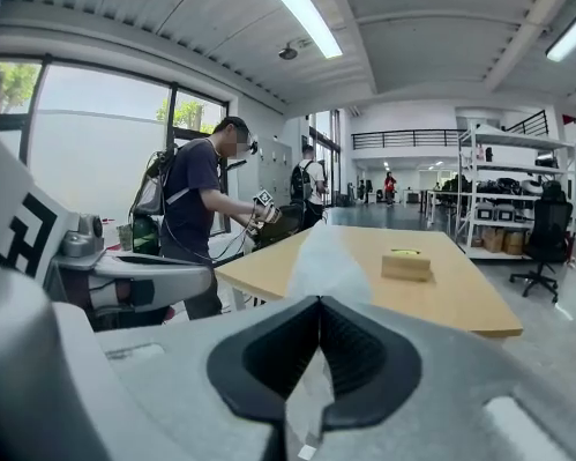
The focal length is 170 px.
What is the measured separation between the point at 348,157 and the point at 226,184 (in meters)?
3.737

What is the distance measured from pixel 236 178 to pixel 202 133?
31.86 inches

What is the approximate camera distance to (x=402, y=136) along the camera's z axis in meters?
3.674

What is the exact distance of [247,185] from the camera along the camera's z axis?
2420 mm

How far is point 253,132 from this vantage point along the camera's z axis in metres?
2.595

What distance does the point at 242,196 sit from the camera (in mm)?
2516

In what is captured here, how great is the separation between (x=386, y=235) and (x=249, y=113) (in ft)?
8.870

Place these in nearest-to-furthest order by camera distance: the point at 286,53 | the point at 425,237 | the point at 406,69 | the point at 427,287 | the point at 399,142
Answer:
the point at 427,287
the point at 425,237
the point at 286,53
the point at 406,69
the point at 399,142

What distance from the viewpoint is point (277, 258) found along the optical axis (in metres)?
0.807

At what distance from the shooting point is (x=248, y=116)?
96.49 inches

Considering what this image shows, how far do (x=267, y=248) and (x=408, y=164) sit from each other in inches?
200.05

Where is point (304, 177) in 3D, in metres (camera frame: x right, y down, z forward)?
(0.187, -0.646, 2.055)

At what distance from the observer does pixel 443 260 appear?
1.837ft

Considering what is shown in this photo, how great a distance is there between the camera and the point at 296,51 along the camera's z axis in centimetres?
121.4

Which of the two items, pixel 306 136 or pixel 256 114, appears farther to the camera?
pixel 306 136

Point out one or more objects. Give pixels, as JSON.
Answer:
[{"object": "tissue", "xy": [320, 259]}]

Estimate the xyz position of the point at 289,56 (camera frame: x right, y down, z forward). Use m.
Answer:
(-0.070, -1.705, 1.248)

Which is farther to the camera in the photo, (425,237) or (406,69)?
(406,69)
